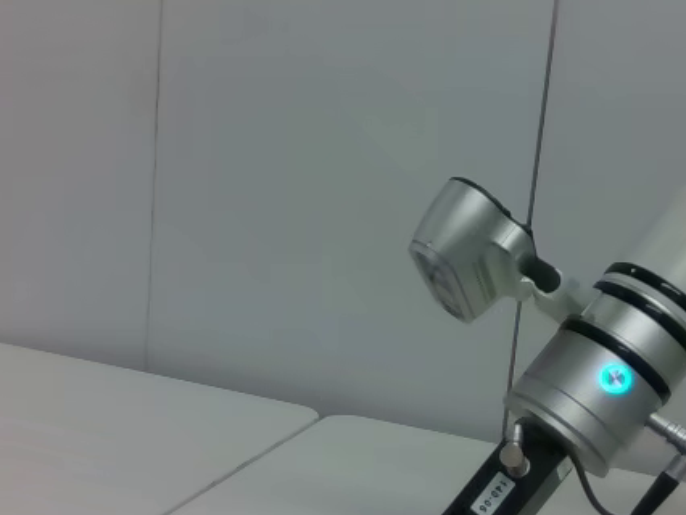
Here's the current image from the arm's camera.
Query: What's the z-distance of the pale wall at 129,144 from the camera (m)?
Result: 1.002
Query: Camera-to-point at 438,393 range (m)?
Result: 0.925
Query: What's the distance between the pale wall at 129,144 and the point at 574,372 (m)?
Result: 0.647
